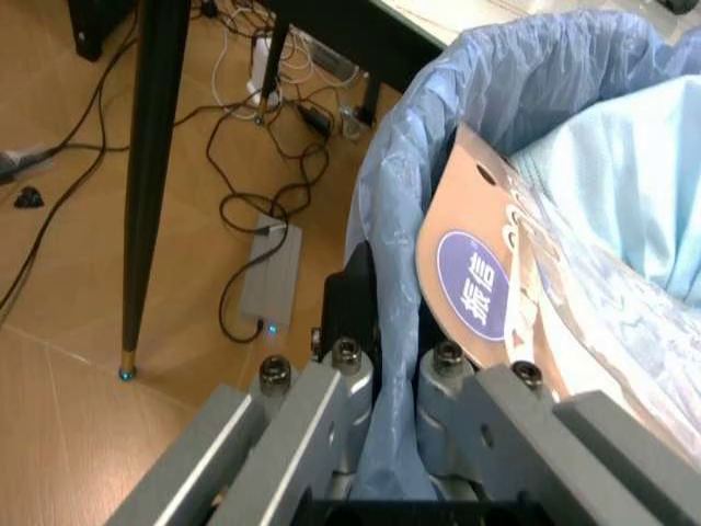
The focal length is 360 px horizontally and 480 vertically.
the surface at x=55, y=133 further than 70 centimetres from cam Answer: yes
